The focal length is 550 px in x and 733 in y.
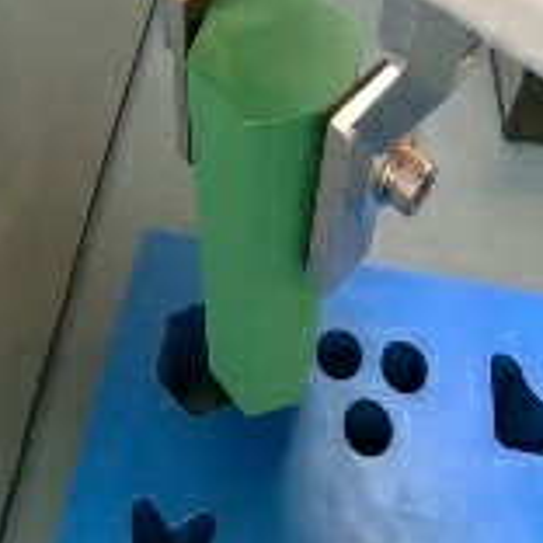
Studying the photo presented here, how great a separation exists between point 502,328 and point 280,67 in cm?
15.7

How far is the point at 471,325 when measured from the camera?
23.4cm

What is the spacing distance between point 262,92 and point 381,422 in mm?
136

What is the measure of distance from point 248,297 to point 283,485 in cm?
7.6

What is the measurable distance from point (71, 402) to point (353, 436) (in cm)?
14.1

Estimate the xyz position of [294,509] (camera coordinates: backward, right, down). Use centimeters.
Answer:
(-19.7, 0.8, 6.5)

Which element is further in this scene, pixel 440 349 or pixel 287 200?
pixel 440 349

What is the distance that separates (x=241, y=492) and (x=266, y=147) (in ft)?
0.383

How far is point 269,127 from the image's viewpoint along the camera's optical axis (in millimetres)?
113

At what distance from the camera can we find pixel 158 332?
231mm

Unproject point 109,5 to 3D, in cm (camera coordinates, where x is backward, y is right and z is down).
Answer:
(-37.5, -11.2, -13.8)

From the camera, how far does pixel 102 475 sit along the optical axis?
20.2 cm

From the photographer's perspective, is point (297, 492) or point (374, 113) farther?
point (297, 492)

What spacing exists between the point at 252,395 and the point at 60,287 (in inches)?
6.10

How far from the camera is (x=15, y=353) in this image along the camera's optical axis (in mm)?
260

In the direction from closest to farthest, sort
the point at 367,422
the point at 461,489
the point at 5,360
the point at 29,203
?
the point at 461,489
the point at 367,422
the point at 5,360
the point at 29,203

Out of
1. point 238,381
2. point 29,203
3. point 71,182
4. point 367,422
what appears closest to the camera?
point 238,381

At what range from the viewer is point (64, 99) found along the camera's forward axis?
32.3cm

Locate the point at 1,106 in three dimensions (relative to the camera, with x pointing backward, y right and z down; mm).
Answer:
(-288, -147, -68)

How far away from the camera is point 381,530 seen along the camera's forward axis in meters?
0.194

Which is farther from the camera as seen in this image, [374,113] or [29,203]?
[29,203]

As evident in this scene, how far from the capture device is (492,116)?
0.369 m

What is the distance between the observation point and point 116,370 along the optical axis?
0.222 m
